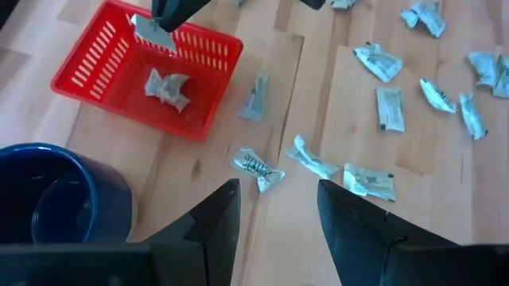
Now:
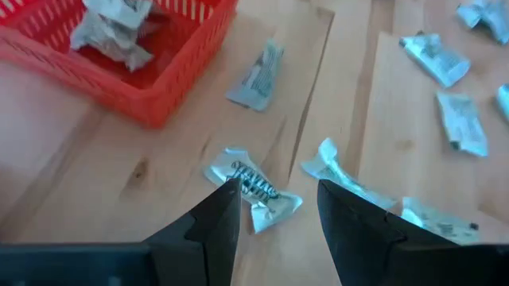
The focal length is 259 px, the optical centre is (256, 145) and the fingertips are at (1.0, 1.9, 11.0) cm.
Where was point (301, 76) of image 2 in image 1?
[281, 93]
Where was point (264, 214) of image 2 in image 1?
[264, 182]
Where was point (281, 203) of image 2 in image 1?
[273, 176]
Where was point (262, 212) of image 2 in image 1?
[263, 182]
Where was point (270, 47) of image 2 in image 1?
[260, 79]
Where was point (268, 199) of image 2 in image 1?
[266, 174]
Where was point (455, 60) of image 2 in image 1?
[391, 62]
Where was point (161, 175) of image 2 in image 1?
[208, 167]
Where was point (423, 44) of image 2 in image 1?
[368, 53]
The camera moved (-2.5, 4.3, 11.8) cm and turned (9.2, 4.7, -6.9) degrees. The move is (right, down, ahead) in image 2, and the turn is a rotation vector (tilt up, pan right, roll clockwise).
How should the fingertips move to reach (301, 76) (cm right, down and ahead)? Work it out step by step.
Same point in image 1: (281, 93)
Lens distortion: small
Corrected for the turn = (281, 93) rotated by (-9.2, -4.7, 6.9) degrees = (263, 137)
Shift in y = 137 - 76 = 61 px
Pixels from centre = 137 - 145 = -8 px
Depth = (focal length × move down - pixels from centre × move ahead) / shift = (259 × 4.3 - (-8) × 11.8) / 61 = (1113.7 - (-94.4)) / 61 = 1208.1 / 61 = 19.8 cm
Right of the camera = (x - centre x) × depth / focal length = (301 - 256) × 19.8 / 259 = 3.4 cm
Down from the camera = (y - centre y) × depth / focal length = (76 - 145) × 19.8 / 259 = -5.3 cm
Offset = (right, down, depth) - fingertips = (3.4, -5.3, 19.8) - (1.0, 1.9, 11.0) = (2.4, -7.2, 8.8) cm
Between the fingers? no
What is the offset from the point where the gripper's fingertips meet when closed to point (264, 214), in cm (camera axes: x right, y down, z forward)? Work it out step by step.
Same point in image 1: (264, 182)
Lens distortion: small
Corrected for the turn = (264, 182) rotated by (-9.2, -4.7, 6.9) degrees = (235, 225)
Shift in x = 235 - 264 = -29 px
Pixels from centre = 235 - 256 = -21 px
Depth = (focal length × move right - pixels from centre × move ahead) / shift = (259 × (-2.5) - (-21) × 11.8) / (-29) = (-647.5 - (-247.8)) / (-29) = -399.7 / (-29) = 13.8 cm
Right of the camera = (x - centre x) × depth / focal length = (264 - 256) × 13.8 / 259 = 0.4 cm
Down from the camera = (y - centre y) × depth / focal length = (214 - 145) × 13.8 / 259 = 3.7 cm
Offset = (right, down, depth) - fingertips = (0.4, 3.7, 13.8) - (1.0, 1.9, 11.0) = (-0.6, 1.8, 2.8) cm
Between the fingers? no
